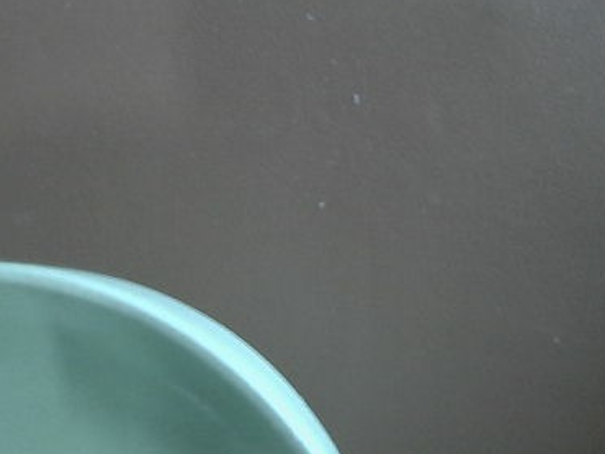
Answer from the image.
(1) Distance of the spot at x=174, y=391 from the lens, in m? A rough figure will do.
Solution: Roughly 0.18 meters from the viewpoint.
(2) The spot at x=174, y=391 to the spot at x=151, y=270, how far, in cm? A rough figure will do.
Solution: About 3 centimeters apart.
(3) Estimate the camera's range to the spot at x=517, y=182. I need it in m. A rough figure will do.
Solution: 0.17 meters, roughly.
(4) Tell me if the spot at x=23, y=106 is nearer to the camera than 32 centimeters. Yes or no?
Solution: Yes
